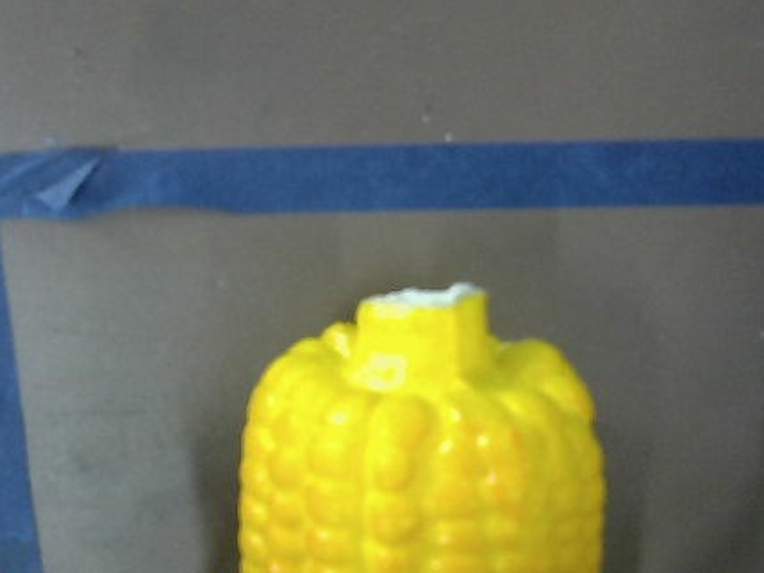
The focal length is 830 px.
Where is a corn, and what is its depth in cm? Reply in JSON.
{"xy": [422, 459], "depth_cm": 9.7}
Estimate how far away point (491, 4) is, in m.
0.119
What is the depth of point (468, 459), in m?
0.098
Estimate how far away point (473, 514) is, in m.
0.098
